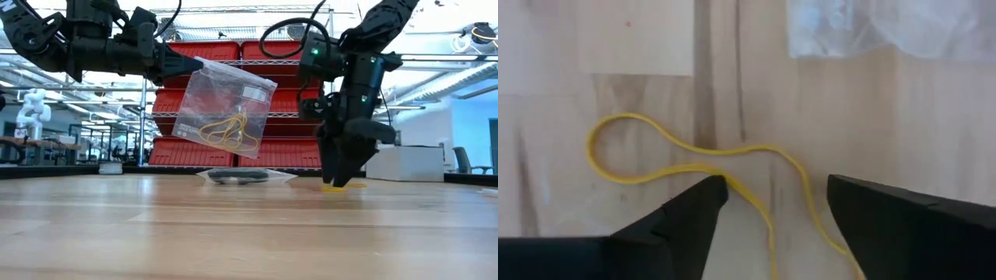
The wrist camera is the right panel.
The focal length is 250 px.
distance pixel [804, 24] and pixel [731, 116]
I need it in m. No need to be exact.
0.04 m.
Can you tell how far pixel [804, 24] is from the camera? I need it in m. No need to be exact.
0.09 m.
What depth does the camera see pixel [754, 252] at? I need it in m. No need to be exact.
0.10 m.
In this picture, how far from the camera is pixel [524, 76]? I need it in m. No need to be exact.
0.08 m.
What depth does the camera see pixel [528, 133] at? I need it in m. No need to be exact.
0.09 m.
What is the distance between the camera and pixel [523, 183]? I need it in m. No need to be exact.
0.09 m.
So how far is pixel [524, 76] from pixel [673, 150]? I need it in m. No need to be exact.
0.06 m.
